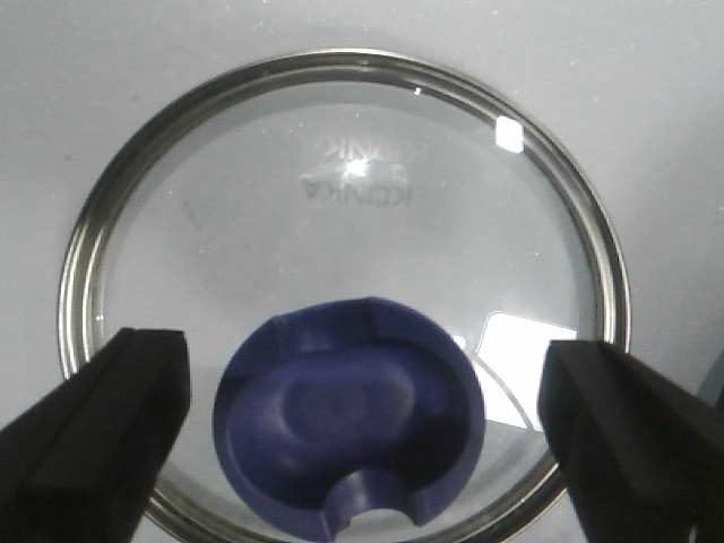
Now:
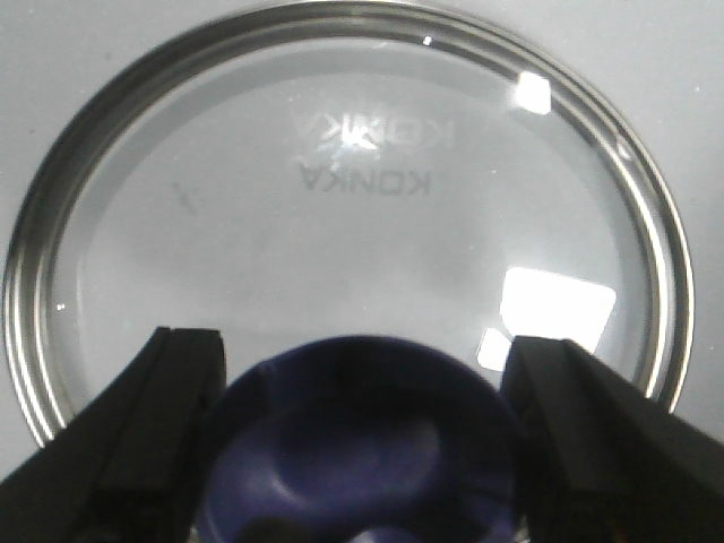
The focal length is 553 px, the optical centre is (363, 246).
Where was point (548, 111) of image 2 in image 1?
[508, 142]
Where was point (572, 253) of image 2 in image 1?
[532, 262]
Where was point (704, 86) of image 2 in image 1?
[633, 120]
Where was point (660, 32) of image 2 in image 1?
[594, 77]
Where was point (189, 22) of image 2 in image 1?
[207, 67]
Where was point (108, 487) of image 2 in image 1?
on the gripper
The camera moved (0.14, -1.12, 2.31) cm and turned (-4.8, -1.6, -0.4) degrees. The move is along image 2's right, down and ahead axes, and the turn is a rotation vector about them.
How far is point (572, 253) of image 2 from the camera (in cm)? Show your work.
In image 1: (532, 262)
Lens distortion: small
With the camera's turn undone = (532, 262) rotated by (4.8, 1.6, 0.4) degrees = (549, 217)
Disparity in y = 217 - 253 = -36 px
Pixels from centre = 217 - 246 = -29 px
Depth = (focal length * move down - pixels from centre * move ahead) / disparity = (553 * (-1.12) - (-29) * 2.31) / (-36) = (-619.36 - (-66.99)) / (-36) = -552.37 / (-36) = 15.3 cm
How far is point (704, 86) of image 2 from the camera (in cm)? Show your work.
In image 1: (633, 120)
Lens distortion: small
With the camera's turn undone = (633, 120) rotated by (4.8, 1.6, 0.4) degrees = (660, 70)
Disparity in x = 660 - 704 = -44 px
Pixels from centre = 660 - 363 = 297 px
Depth = (focal length * move right - pixels from centre * move ahead) / disparity = (553 * 0.14 - 297 * 2.31) / (-44) = (77.42 - 686.07) / (-44) = -608.65 / (-44) = 13.8 cm
